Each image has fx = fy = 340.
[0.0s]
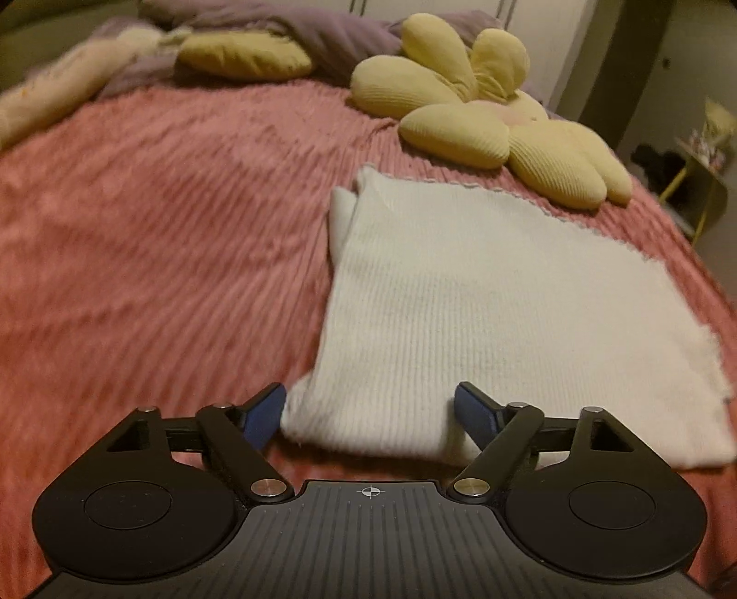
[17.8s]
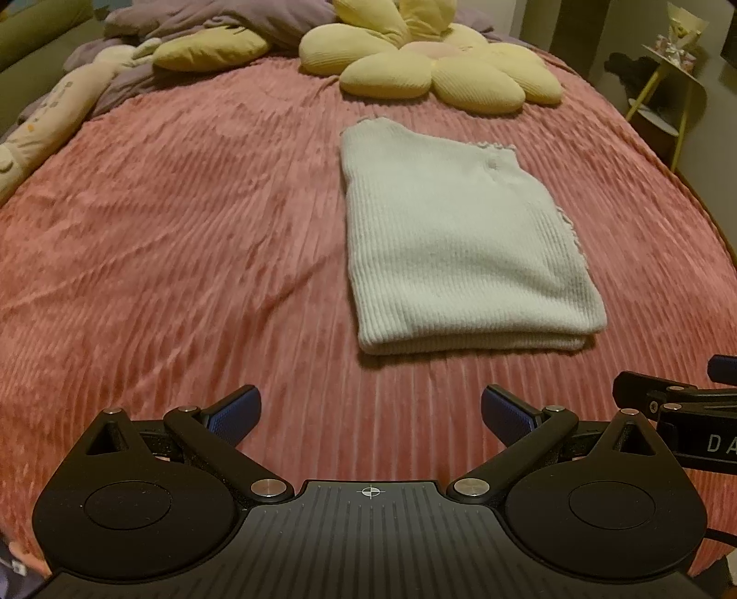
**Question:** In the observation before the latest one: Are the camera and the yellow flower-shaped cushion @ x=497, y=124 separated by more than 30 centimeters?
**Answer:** Yep.

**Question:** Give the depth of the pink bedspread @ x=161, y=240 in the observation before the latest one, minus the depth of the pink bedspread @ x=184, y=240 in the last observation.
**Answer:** -7.4 centimeters.

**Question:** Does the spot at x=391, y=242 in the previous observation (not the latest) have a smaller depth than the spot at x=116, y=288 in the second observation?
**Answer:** Yep.

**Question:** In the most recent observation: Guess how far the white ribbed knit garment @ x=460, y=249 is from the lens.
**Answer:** About 24.7 centimeters.

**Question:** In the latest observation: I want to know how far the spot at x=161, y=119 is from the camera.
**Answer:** About 48.7 centimeters.

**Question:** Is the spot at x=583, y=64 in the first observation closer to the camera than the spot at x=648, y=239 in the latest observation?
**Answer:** Nope.

